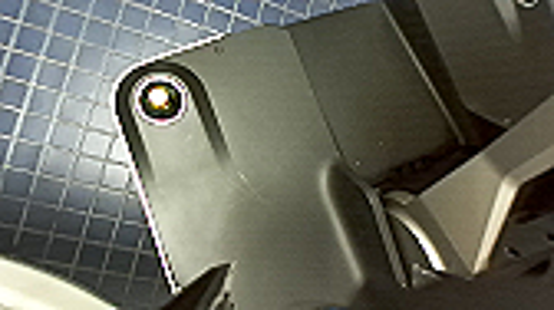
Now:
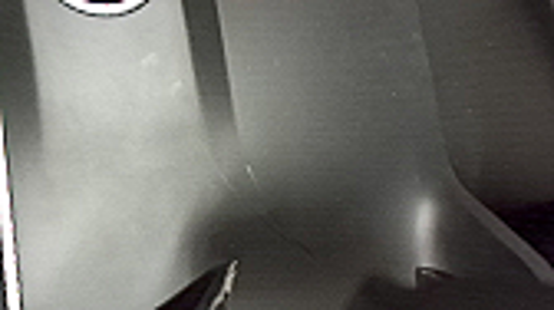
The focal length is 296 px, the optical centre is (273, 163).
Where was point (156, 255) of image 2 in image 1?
[209, 217]
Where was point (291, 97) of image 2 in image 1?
[253, 138]
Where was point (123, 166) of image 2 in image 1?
[188, 183]
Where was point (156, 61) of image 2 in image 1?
[192, 137]
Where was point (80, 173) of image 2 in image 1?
[172, 189]
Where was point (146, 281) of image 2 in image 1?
[207, 228]
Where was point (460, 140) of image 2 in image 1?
[352, 136]
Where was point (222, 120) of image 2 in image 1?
[225, 155]
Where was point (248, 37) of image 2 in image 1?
[229, 116]
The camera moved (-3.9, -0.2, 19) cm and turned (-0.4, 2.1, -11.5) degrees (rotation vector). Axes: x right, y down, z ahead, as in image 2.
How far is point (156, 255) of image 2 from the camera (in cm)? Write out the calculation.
In image 1: (209, 217)
Lens distortion: small
Without the rotation = (209, 217) rotated by (0.4, -2.1, 11.5) degrees = (188, 200)
Disparity in y = 200 - 255 = -55 px
Pixels from centre = 200 - 163 = 37 px
Depth = (focal length × move down - pixels from centre × move ahead) / disparity = (296 × (-0.2) - 37 × 19) / (-55) = (-59.2 - 703) / (-55) = -762.2 / (-55) = 13.9 cm
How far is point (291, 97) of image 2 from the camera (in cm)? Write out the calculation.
In image 1: (253, 138)
Lens distortion: small
Without the rotation = (253, 138) rotated by (0.4, -2.1, 11.5) degrees = (248, 131)
Disparity in x = 248 - 291 = -43 px
Pixels from centre = 248 - 273 = -25 px
Depth = (focal length × move right - pixels from centre × move ahead) / disparity = (296 × (-3.9) - (-25) × 19) / (-43) = (-1154.4 - (-475)) / (-43) = -679.4 / (-43) = 15.8 cm
